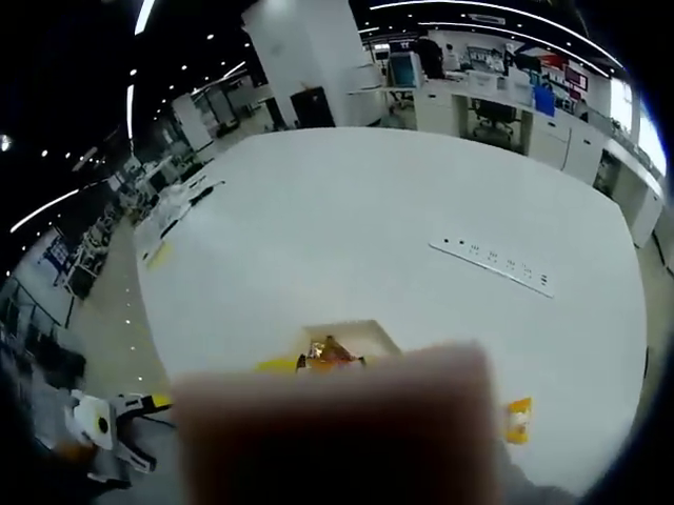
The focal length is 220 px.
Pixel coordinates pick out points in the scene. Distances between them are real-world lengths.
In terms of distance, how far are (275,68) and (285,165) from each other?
243.8 cm

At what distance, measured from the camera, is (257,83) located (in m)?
2.374

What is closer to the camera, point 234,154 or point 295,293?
point 295,293

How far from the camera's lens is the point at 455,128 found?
1723 mm

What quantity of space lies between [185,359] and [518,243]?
747 millimetres

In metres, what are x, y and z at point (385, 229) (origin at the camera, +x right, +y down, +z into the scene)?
(0.108, -0.056, 0.469)

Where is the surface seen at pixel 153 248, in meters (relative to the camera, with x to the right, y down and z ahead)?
(-0.786, -0.031, 0.728)

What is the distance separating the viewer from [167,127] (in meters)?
3.738

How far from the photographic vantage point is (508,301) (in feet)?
0.952

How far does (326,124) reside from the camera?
234.8 cm

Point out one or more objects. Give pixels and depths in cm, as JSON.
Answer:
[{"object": "container", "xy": [363, 331], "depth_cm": 31.3}, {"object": "power strip", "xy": [495, 263], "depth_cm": 34.2}]

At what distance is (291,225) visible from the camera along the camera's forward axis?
0.561 m

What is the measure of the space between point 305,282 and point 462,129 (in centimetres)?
261.4

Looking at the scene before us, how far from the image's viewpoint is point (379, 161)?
0.677 m

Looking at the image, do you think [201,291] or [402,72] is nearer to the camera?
[201,291]

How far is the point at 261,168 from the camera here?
897 mm

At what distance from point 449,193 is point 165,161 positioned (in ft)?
17.021

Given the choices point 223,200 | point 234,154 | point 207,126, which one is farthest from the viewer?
point 207,126
